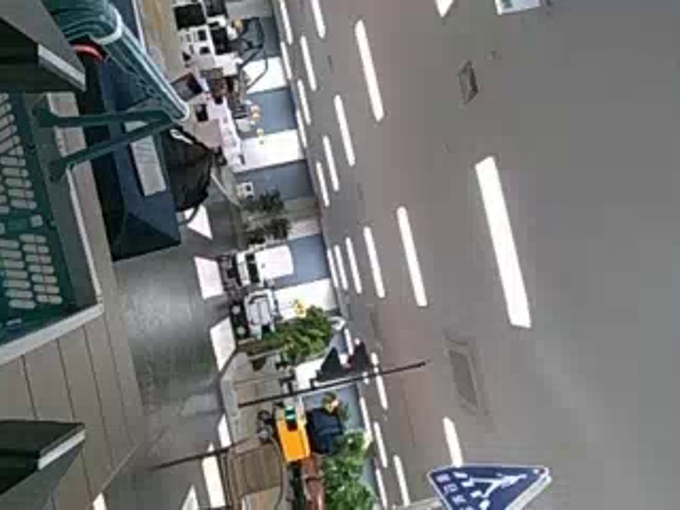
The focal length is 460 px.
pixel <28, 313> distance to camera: 14.6 inches
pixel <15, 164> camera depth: 14.4 inches
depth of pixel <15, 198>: 14.4 inches
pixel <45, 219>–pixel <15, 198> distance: 1.3 inches
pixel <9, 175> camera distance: 14.4 inches
